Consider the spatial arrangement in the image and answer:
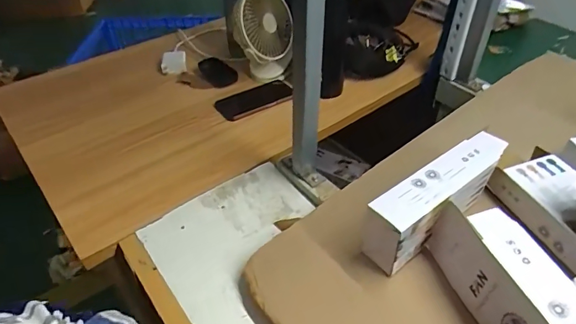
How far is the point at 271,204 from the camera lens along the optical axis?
64.9 cm

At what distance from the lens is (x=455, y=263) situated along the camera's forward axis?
1.641ft

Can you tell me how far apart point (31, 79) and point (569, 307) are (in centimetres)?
110.6

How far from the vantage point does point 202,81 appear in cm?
93.3

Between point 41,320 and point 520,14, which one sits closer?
point 41,320

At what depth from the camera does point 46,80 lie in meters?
0.976

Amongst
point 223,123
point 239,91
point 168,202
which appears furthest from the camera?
point 239,91

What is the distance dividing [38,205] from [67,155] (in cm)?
101.0

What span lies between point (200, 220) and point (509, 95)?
2.079 ft

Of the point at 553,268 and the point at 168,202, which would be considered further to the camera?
the point at 168,202

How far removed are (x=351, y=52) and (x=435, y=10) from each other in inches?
15.93

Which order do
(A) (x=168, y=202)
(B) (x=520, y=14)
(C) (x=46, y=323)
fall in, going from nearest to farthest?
(C) (x=46, y=323) → (A) (x=168, y=202) → (B) (x=520, y=14)

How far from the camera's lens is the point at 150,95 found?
90.9 centimetres

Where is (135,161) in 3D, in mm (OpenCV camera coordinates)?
(-275, -1, 753)

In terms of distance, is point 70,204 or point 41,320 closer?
point 41,320

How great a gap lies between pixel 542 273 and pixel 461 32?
0.532 m

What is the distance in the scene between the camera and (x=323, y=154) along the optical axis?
1.330 meters

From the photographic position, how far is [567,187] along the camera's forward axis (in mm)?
560

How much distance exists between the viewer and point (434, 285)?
1.793 ft

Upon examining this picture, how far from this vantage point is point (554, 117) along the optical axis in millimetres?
777

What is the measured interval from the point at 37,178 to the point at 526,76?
0.963 m

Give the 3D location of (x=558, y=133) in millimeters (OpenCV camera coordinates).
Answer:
(487, -51, 750)

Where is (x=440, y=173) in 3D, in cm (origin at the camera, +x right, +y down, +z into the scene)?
(19.0, 1.5, 51.8)
